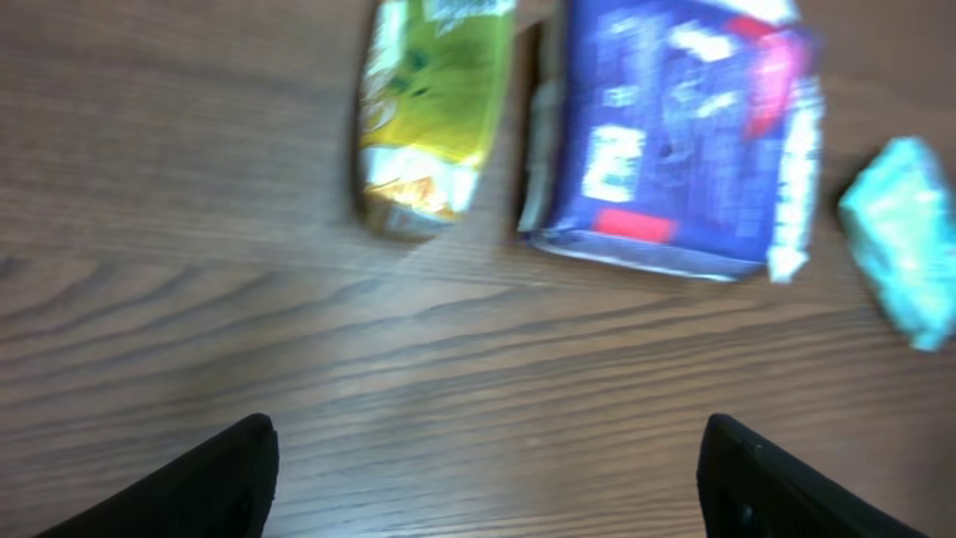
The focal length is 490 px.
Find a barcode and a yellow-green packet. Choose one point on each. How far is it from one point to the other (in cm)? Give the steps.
Barcode: pixel (616, 154), depth ≈ 21.6 cm
Yellow-green packet: pixel (439, 54), depth ≈ 20.5 cm
Difference in the image plane ≈ 8.7 cm
Depth difference = 21.6 - 20.5 = 1.1 cm
Distance = sqrt(difference in the image plane^2 + depth difference^2) = sqrt(8.7^2 + 1.1^2) = 8.8 cm
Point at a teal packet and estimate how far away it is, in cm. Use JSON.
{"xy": [898, 201], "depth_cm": 32.4}
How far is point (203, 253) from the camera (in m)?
0.212
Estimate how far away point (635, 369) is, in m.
0.280
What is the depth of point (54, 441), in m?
0.192
